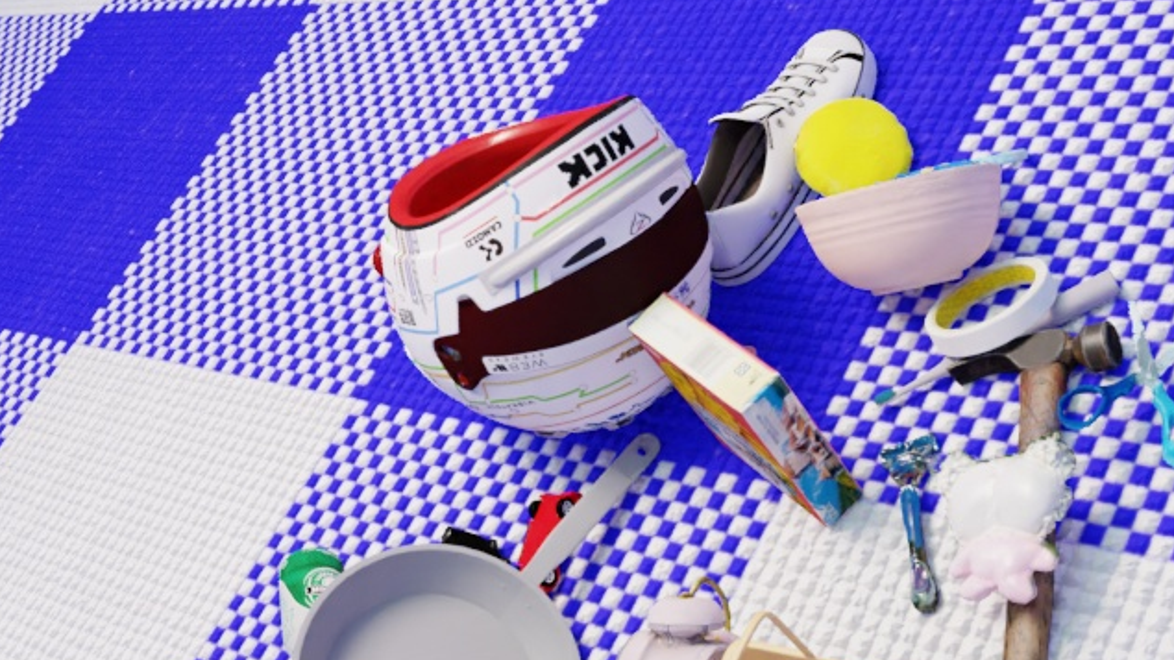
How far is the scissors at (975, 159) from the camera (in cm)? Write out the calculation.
Edge pixels: (900, 173), (1024, 159)
Physical span parallel to the image plane ~ 9.4 cm
Span in pixels = sqrt((1024 - 900)**2 + (173 - 159)**2) = 125 px
Focal length ~ 1700 px
Distance = focal length * physical span / span in pixels = 1700 * 9.4 / 125 = 127.8 cm
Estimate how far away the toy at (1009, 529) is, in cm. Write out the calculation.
Edge pixels: (1030, 444), (1030, 603)
Physical span parallel to the image plane ~ 9.8 cm
Span in pixels = 603 - 444 = 159 px
Distance = focal length * physical span / span in pixels = 1700 * 9.8 / 159 = 104.8 cm
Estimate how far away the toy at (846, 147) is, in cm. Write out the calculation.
Edge pixels: (794, 147), (912, 147)
Physical span parallel to the image plane ~ 9.3 cm
Span in pixels = 912 - 794 = 118 px
Distance = focal length * physical span / span in pixels = 1700 * 9.3 / 118 = 134.0 cm
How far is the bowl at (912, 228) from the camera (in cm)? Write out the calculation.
Edge pixels: (805, 237), (1002, 183)
Physical span parallel to the image plane ~ 14.7 cm
Span in pixels = sqrt((1002 - 805)**2 + (237 - 183)**2) = 204 px
Distance = focal length * physical span / span in pixels = 1700 * 14.7 / 204 = 122.5 cm
